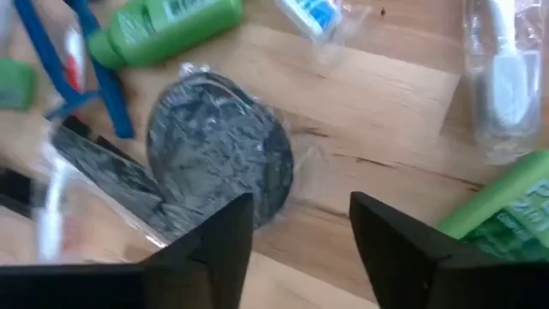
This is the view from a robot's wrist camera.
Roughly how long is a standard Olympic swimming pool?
50 metres

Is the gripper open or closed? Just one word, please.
Open

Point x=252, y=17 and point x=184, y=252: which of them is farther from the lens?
Point x=252, y=17.

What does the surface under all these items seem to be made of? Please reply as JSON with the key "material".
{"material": "wood"}

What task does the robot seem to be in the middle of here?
Picking up scattered small items

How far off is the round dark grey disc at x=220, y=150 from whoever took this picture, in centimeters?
Around 15 centimeters.

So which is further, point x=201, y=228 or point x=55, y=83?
Point x=55, y=83.

